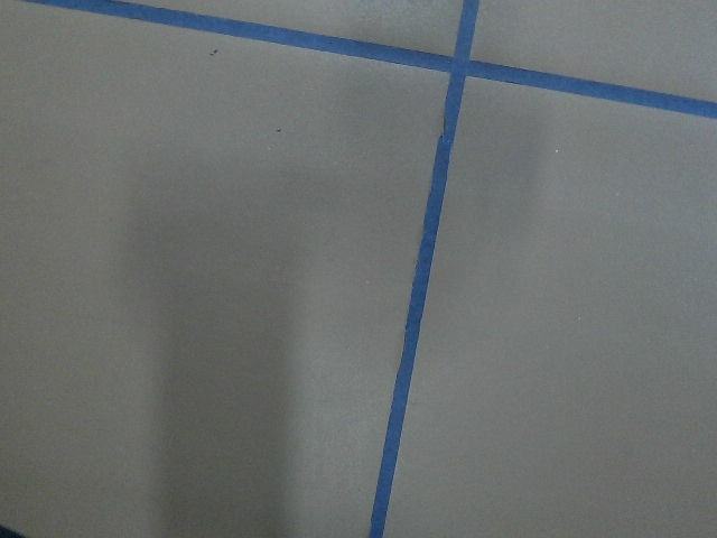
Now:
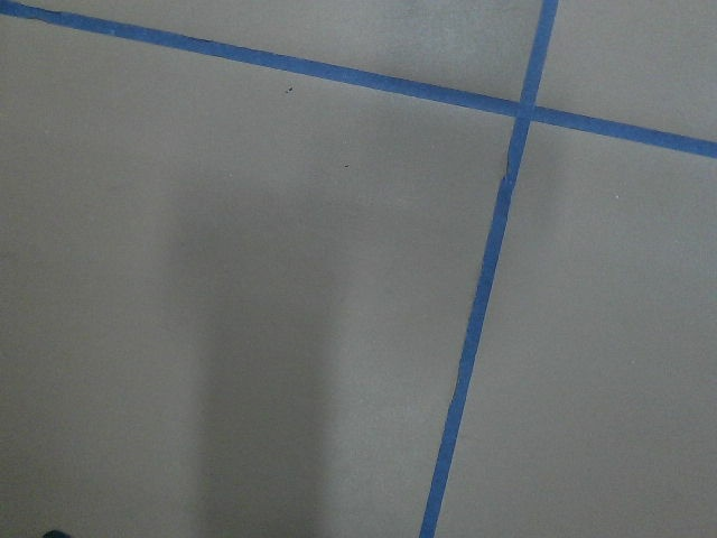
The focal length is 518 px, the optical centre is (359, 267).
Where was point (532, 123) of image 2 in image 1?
[468, 78]
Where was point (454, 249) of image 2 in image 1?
[394, 212]
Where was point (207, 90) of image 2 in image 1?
[127, 55]
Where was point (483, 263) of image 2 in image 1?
[424, 226]
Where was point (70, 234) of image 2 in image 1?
out of view
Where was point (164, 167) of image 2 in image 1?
[85, 140]
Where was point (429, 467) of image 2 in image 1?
[380, 436]
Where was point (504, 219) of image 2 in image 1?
[444, 179]
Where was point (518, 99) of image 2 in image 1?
[452, 53]
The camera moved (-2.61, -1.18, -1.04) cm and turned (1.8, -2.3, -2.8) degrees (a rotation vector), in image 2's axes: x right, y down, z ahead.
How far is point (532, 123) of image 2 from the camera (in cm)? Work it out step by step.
Same point in image 1: (468, 78)
Lens distortion: small
Corrected for the turn = (468, 78) rotated by (-1.8, 2.3, 2.8) degrees = (497, 101)
Parallax in x = 497 - 532 = -35 px
Pixels from centre = 497 - 359 = 138 px
Depth = (focal length · move right - pixels from centre · move ahead) / parallax = (518 · (-2.61) - 138 · (-1.04)) / (-35) = (-1351.98 - (-143.52)) / (-35) = -1208.46 / (-35) = 34.5 cm
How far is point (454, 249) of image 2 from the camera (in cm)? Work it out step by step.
Same point in image 1: (394, 212)
Lens distortion: small
Corrected for the turn = (394, 212) rotated by (-1.8, 2.3, 2.8) degrees = (417, 231)
Parallax in x = 417 - 454 = -37 px
Pixels from centre = 417 - 359 = 58 px
Depth = (focal length · move right - pixels from centre · move ahead) / parallax = (518 · (-2.61) - 58 · (-1.04)) / (-37) = (-1351.98 - (-60.32)) / (-37) = -1291.66 / (-37) = 34.9 cm
